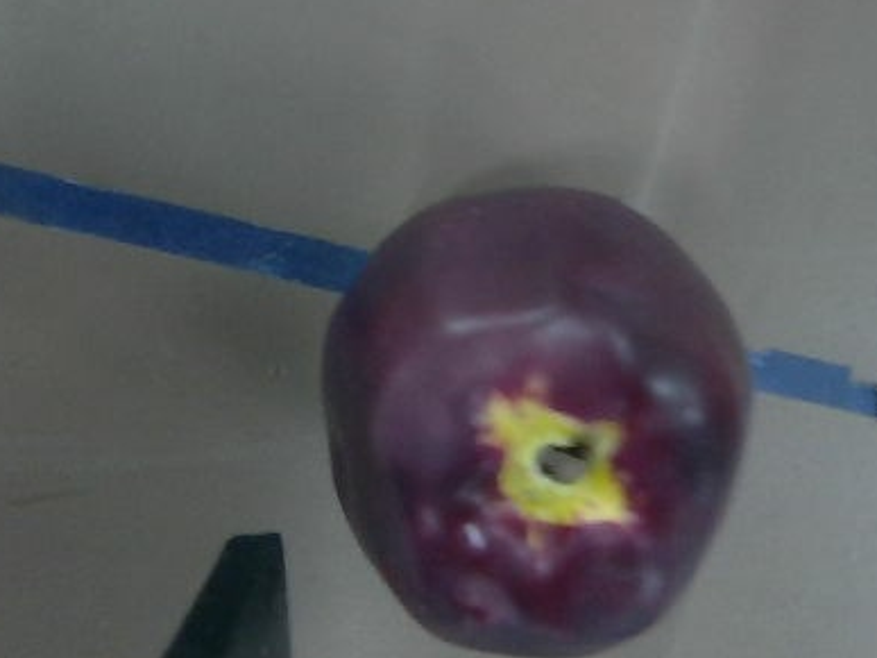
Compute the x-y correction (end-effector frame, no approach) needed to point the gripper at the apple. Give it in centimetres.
Left: 1.0cm, up: 2.8cm
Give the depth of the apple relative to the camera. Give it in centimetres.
~15.8cm
